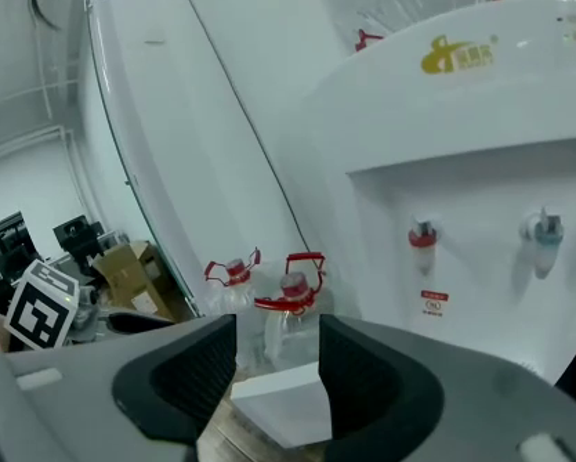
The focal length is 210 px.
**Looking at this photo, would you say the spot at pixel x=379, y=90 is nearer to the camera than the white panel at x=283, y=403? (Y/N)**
Y.

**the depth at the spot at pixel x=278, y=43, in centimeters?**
The spot at pixel x=278, y=43 is at a depth of 39.8 centimeters.

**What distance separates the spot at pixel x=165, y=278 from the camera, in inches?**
The spot at pixel x=165, y=278 is at a depth of 72.3 inches.

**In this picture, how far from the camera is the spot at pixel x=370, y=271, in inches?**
Measured from the camera, the spot at pixel x=370, y=271 is 9.9 inches away.

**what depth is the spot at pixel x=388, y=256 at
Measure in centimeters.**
In this image, the depth of the spot at pixel x=388, y=256 is roughly 24.5 centimeters.

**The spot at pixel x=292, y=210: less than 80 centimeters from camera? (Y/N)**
Y.

